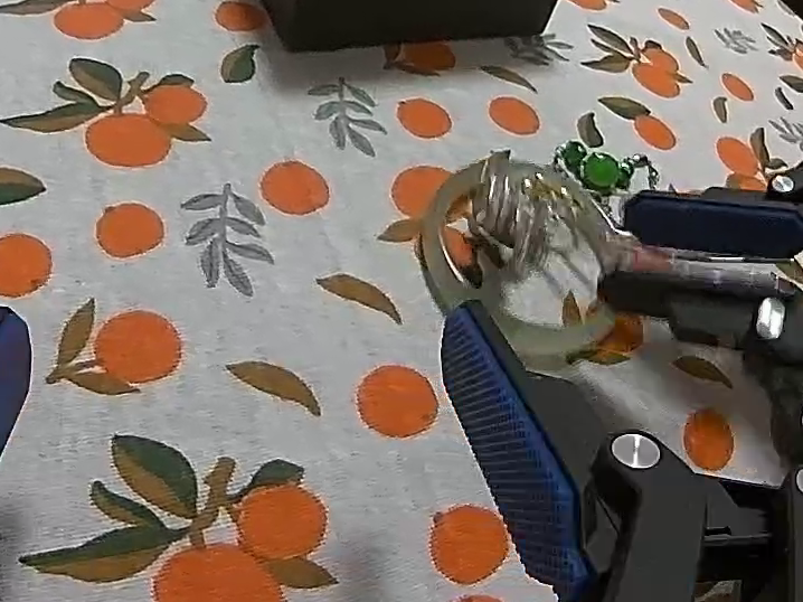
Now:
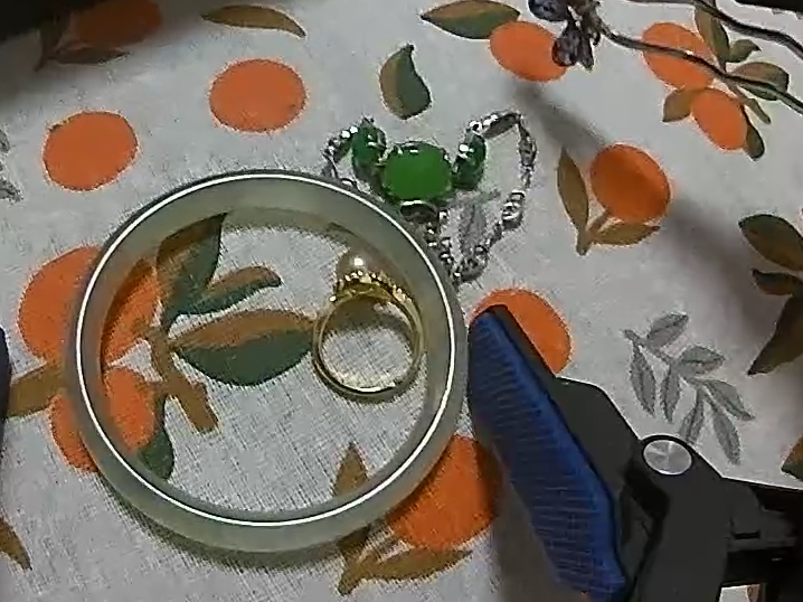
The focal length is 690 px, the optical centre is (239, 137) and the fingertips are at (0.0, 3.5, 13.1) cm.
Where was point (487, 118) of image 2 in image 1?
[634, 156]
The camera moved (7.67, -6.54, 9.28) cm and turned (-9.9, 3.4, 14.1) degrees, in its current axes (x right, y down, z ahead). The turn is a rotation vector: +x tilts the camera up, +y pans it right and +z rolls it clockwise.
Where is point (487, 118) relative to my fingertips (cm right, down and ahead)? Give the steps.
In image 1: (634, 156)
Lens distortion: too large to triangulate
Estimated depth ~ 15.1 cm
Right of the camera ~ 5.7 cm
Down from the camera ~ -0.4 cm
Offset = (right, down, depth) - fingertips = (5.7, -0.4, 15.1) - (0.0, 3.5, 13.1) = (5.7, -3.9, 2.0) cm
Is that point where the fingertips would close? no
